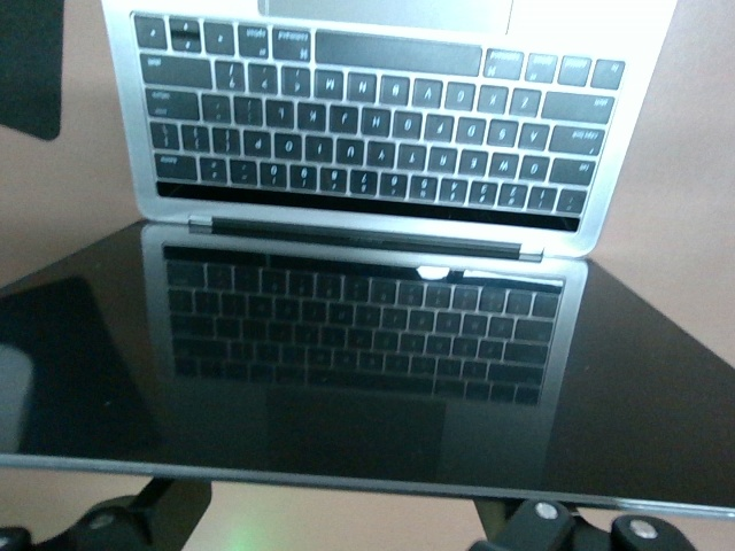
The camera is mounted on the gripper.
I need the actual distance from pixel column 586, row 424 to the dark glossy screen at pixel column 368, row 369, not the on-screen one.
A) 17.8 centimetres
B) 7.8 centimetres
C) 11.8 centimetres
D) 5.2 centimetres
B
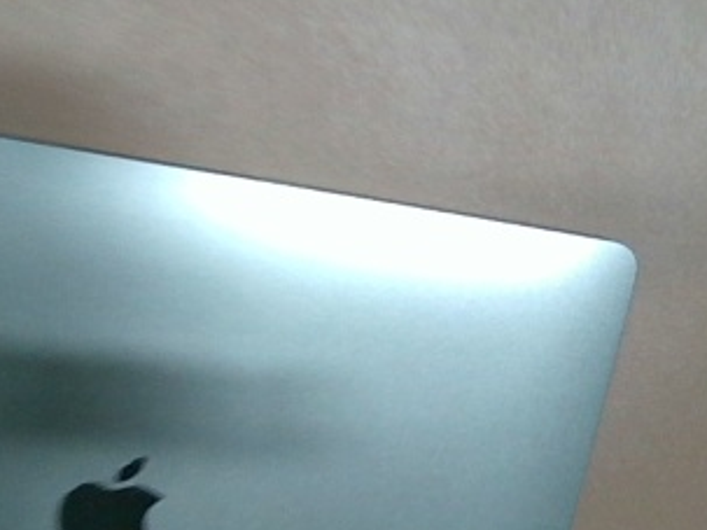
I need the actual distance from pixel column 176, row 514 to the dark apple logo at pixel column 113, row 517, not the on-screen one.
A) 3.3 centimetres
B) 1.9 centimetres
B
